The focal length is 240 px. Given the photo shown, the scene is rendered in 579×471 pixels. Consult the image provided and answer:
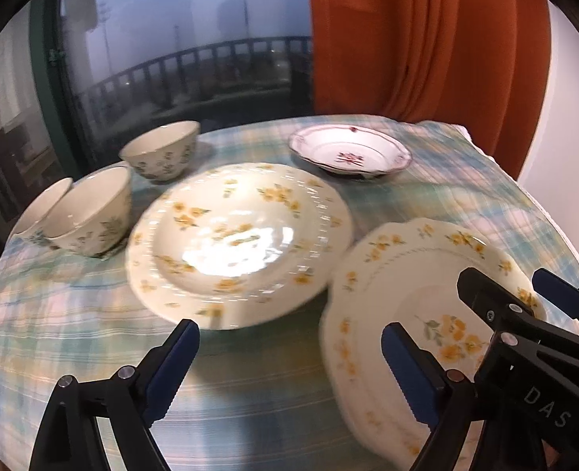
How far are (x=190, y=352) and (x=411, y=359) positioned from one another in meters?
0.092

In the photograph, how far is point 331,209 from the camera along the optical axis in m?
0.216

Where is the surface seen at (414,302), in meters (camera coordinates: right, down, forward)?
(0.102, 0.053, 0.176)

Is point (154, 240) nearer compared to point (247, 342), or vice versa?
point (247, 342)

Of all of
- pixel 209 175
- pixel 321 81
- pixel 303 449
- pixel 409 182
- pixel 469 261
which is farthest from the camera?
pixel 321 81

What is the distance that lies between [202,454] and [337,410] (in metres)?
0.097

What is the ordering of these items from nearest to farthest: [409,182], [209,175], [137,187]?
[209,175]
[409,182]
[137,187]

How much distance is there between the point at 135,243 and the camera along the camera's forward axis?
0.197 metres

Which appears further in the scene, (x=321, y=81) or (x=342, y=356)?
(x=321, y=81)

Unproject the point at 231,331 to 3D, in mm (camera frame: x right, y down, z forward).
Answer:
(-44, 72, 170)

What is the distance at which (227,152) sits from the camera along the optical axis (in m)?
0.397

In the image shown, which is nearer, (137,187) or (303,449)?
(303,449)

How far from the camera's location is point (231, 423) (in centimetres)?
12.0

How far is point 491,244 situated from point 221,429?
0.338 metres

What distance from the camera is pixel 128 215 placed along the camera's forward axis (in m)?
0.225

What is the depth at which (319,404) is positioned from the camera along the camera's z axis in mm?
130

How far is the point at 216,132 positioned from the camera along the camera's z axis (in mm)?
446

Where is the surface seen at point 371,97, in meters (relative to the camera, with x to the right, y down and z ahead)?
(0.182, -0.313, 0.464)

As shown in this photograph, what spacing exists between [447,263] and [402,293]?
0.059m

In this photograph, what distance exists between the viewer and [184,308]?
148mm

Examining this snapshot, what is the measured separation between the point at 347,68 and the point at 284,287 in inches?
19.45

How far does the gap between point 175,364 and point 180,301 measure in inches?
3.21

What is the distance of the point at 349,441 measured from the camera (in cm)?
11.0
